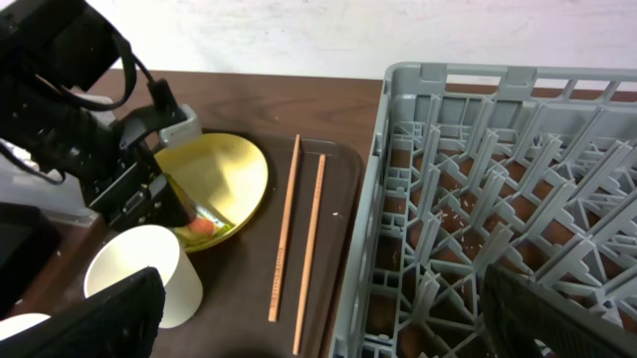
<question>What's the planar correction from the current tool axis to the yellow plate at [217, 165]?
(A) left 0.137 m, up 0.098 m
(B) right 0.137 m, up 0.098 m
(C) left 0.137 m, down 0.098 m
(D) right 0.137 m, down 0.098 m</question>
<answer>C</answer>
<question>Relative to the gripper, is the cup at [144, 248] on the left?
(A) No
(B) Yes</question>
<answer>B</answer>
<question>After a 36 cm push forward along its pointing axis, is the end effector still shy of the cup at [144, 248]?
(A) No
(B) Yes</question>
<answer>A</answer>
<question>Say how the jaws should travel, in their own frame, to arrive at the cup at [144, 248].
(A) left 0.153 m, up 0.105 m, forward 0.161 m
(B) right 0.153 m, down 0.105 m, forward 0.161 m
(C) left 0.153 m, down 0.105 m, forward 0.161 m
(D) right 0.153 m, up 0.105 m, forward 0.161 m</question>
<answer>C</answer>
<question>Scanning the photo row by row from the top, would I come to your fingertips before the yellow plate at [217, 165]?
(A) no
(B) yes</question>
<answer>A</answer>
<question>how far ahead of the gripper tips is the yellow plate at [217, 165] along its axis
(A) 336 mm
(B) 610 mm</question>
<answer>A</answer>
